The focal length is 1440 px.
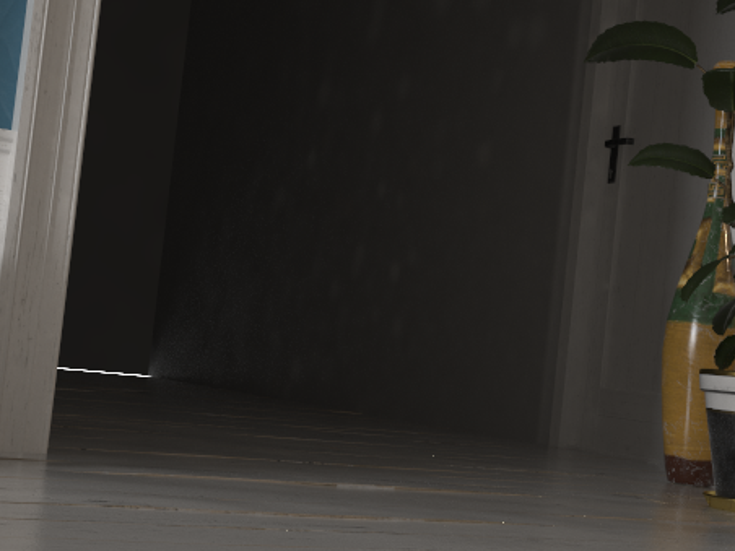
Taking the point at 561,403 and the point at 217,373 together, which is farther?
the point at 217,373

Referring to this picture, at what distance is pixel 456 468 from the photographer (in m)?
3.44

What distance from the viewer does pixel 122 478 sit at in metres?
2.41

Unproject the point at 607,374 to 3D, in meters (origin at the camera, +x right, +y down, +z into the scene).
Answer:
(0.85, 0.35, 5.05)

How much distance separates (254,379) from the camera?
24.8ft

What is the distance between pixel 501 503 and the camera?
105 inches

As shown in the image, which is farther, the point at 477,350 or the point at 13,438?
the point at 477,350

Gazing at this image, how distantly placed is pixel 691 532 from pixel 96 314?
271 inches

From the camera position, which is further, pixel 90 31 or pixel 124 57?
pixel 124 57

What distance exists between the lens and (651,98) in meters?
5.02

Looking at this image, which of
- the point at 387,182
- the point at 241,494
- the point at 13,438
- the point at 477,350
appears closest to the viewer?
the point at 241,494

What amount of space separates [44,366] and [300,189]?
15.2 ft

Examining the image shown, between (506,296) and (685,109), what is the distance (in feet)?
3.46

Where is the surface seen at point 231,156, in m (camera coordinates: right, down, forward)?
(-0.77, -0.68, 8.26)

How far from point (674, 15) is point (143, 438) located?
8.37 feet

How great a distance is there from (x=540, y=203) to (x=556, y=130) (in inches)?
10.9

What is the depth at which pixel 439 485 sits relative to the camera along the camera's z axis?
289 centimetres

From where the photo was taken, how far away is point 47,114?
9.02ft

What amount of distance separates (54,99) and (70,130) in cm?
6

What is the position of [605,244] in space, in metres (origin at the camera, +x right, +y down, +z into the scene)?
(0.86, -0.11, 5.13)

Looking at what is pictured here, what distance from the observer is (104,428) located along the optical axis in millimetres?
3651

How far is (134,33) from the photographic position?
358 inches

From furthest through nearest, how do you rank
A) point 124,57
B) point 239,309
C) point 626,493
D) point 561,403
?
point 124,57 > point 239,309 > point 561,403 > point 626,493
